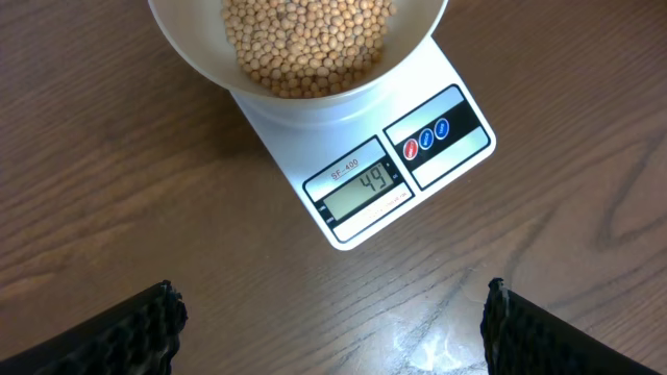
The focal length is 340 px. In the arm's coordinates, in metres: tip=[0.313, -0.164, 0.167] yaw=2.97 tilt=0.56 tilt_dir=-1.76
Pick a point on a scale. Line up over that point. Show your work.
Scale: at (369, 160)
Spot straight below the gripper: (332, 253)
Offset right in the image ≈ 0.027 m
Offset up in the image ≈ 0.071 m
Image right, in the arm's axes = (cos(yaw), sin(yaw)) = (cos(2.97), sin(2.97)) = (-0.985, 0.171)
Image up, in the arm's axes = (-sin(yaw), cos(yaw)) = (-0.171, -0.985)
Move = offset right · image right + offset up · image up = 0.027 · (-0.985, 0.171) + 0.071 · (-0.171, -0.985) = (-0.039, -0.065) m
New position = tip + move = (0.313, -0.164) + (-0.039, -0.065) = (0.274, -0.229) m
Distance to move = √((-0.039)² + (-0.065)²) = 0.076 m
Lined up before moving (within 0.02 m)? 0.076 ≥ 0.02, so no
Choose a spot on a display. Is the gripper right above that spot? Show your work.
Display: at (371, 182)
Spot straight below the gripper: (332, 253)
Offset right in the image ≈ 0.029 m
Offset up in the image ≈ 0.055 m
Image right, in the arm's axes = (cos(yaw), sin(yaw)) = (cos(2.97), sin(2.97)) = (-0.985, 0.171)
Image up, in the arm's axes = (-sin(yaw), cos(yaw)) = (-0.171, -0.985)
Move = offset right · image right + offset up · image up = 0.029 · (-0.985, 0.171) + 0.055 · (-0.171, -0.985) = (-0.038, -0.049) m
New position = tip + move = (0.313, -0.164) + (-0.038, -0.049) = (0.275, -0.213) m
Distance to move = √((-0.038)² + (-0.049)²) = 0.062 m
Lined up (within 0.02 m)? 0.062 ≥ 0.02, so no
